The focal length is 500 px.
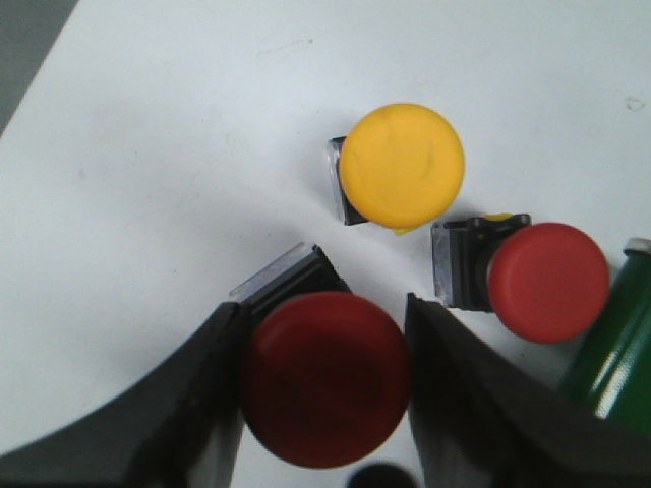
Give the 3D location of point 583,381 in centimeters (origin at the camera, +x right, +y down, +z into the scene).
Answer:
(8.7, 5.4, 17.0)

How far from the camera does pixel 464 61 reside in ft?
0.74

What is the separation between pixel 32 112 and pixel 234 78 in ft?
0.28

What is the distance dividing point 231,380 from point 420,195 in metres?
0.08

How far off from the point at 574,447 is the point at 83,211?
20.4cm

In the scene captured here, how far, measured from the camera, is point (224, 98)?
0.712 ft

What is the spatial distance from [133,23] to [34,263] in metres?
0.11

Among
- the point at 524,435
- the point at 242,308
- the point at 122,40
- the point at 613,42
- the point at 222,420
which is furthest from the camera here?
the point at 613,42

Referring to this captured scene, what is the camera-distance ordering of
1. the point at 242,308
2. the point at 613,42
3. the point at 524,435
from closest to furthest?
the point at 524,435, the point at 242,308, the point at 613,42

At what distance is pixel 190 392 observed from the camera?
3.12 inches

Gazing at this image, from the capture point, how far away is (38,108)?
8.25 inches

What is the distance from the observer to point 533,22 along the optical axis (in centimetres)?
22.8

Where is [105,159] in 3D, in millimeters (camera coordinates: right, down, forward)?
(-94, -27, 213)

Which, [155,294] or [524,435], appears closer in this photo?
[524,435]

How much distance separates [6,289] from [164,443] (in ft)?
0.60

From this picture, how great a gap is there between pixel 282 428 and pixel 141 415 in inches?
1.62

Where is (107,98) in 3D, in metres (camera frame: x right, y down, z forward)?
(-0.093, -0.052, 0.212)

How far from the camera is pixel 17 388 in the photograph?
213 millimetres

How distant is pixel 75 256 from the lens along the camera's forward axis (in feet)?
0.70

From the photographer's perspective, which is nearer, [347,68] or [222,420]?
[222,420]

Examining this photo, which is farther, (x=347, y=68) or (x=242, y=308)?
(x=347, y=68)

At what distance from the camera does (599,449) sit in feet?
0.21

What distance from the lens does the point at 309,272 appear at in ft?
0.50
